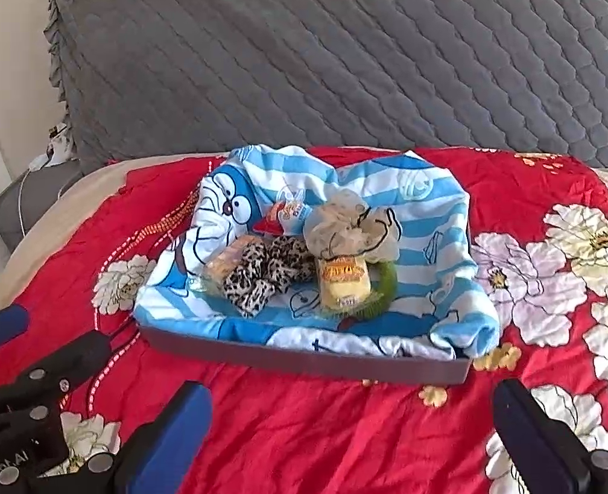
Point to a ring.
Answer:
(388, 286)

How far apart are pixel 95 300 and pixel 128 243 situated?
94 millimetres

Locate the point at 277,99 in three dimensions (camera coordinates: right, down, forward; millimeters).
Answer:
(-55, -270, 645)

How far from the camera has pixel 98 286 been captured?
16.21 inches

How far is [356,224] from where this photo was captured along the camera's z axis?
0.323 m

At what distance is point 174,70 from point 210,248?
0.446 m

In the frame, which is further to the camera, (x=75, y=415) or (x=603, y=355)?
(x=75, y=415)

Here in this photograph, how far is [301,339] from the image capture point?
0.279 m

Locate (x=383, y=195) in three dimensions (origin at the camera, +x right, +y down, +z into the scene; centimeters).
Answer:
(8.5, -5.6, 39.4)

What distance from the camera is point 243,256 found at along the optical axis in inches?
14.21

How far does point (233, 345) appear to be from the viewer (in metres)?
0.293

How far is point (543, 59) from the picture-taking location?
48.9 cm

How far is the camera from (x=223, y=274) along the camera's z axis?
365 mm

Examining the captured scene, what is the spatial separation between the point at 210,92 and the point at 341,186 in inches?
15.95

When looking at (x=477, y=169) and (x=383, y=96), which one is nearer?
(x=477, y=169)

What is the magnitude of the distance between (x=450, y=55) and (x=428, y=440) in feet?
1.908

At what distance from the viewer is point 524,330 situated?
0.273m

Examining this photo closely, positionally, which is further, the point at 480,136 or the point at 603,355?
the point at 480,136
